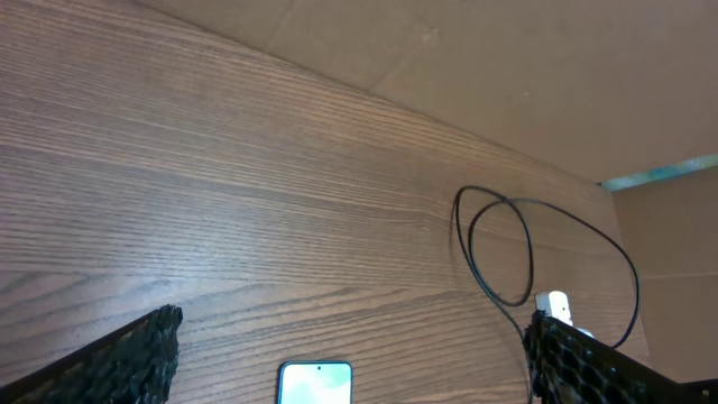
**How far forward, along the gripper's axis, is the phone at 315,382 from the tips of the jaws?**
about 15.8 cm

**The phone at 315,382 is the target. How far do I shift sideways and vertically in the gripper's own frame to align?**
left: 4.1 cm, down: 22.5 cm

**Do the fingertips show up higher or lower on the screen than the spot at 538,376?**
higher

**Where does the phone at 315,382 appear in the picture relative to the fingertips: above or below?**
below

